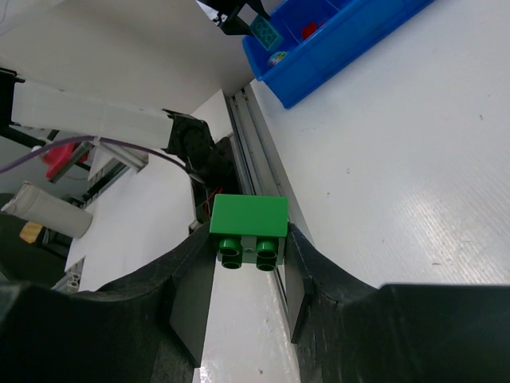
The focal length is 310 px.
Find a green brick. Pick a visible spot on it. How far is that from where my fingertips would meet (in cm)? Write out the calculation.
Where the fingertips would meet: at (249, 229), depth ≈ 14.9 cm
Green brick: at (249, 223), depth ≈ 12.7 cm
Forward = object depth − fingertip depth = 12.7 − 14.9 = -2.2 cm
Right of the fingertips ≈ 0.1 cm
Down from the fingertips ≈ -0.5 cm
Straight-line distance = √(forward² + right² + down²) = √((-2.2)² + 0.1² + (-0.5)²) = 2.3 cm
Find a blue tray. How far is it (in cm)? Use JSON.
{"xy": [356, 24], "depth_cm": 48.8}
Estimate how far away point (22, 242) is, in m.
1.662
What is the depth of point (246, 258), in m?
0.138
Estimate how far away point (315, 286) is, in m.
0.075
